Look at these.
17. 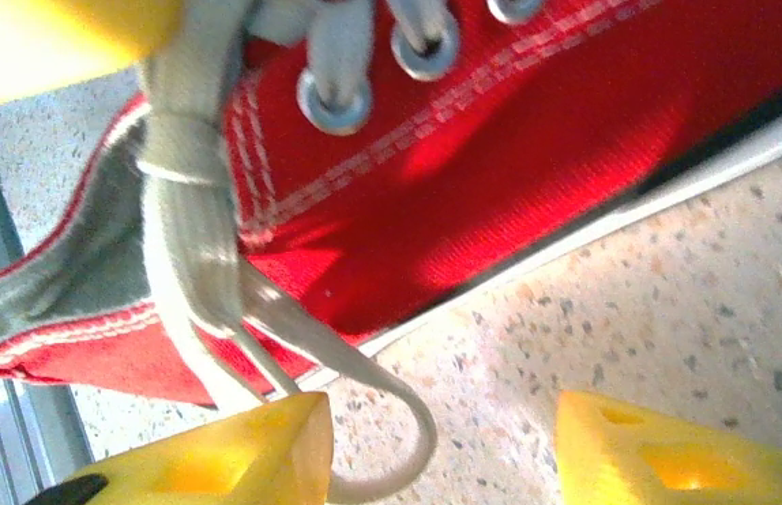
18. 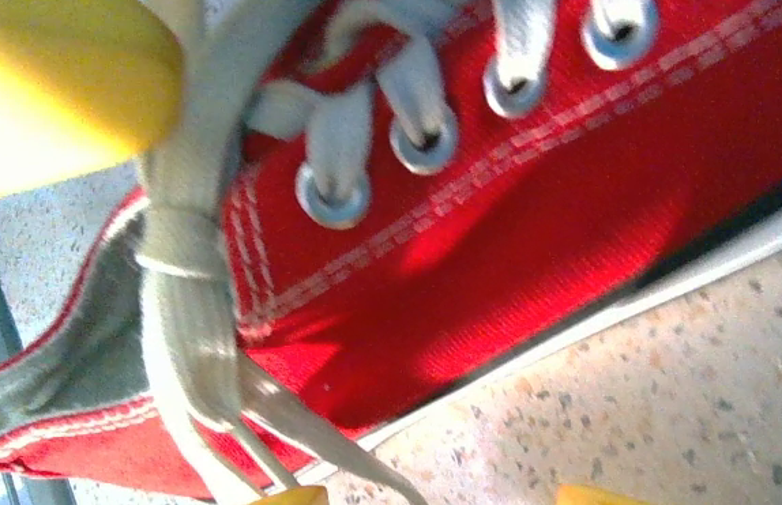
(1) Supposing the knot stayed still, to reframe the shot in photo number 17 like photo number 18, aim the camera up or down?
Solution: Up.
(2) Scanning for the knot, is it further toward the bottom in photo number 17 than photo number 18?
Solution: No.
